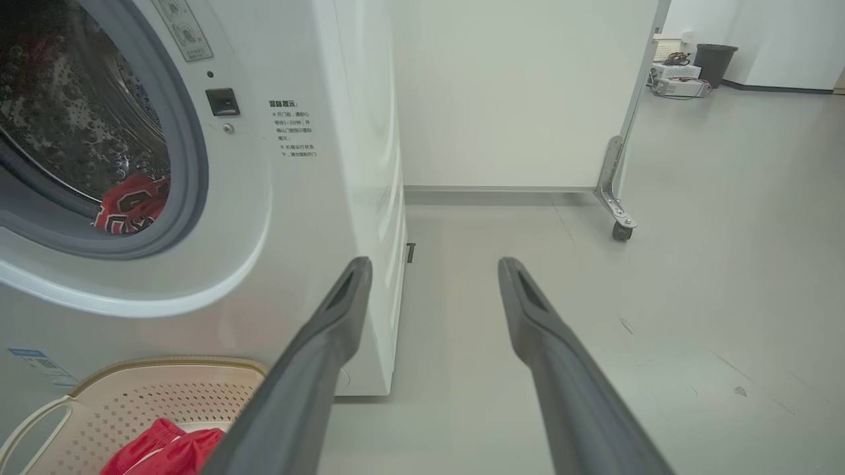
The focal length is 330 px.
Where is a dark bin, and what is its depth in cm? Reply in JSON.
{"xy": [714, 55], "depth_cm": 205.9}
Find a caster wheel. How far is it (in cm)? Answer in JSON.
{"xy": [623, 231], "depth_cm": 81.2}
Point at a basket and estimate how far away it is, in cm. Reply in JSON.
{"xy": [192, 390], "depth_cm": 43.1}
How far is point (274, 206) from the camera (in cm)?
28.4
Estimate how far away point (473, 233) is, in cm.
86.8
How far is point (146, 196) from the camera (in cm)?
37.8
